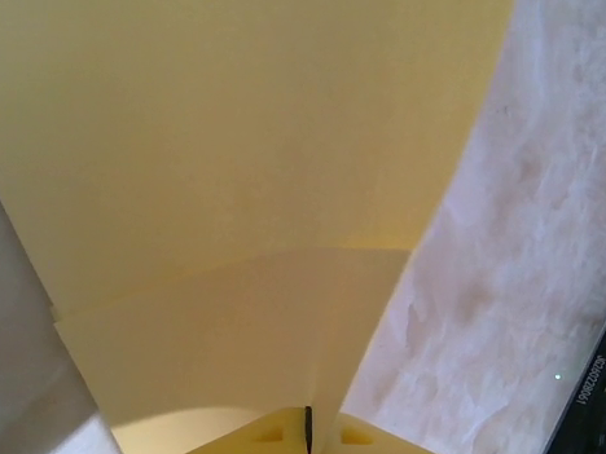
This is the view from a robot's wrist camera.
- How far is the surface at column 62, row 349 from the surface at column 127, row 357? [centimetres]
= 1.2
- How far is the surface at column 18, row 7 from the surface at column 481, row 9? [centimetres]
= 15.1
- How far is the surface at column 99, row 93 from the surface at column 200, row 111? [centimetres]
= 1.9
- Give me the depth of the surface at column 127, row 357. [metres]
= 0.099
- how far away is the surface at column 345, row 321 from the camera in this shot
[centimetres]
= 13.8
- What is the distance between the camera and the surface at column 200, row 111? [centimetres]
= 10.2
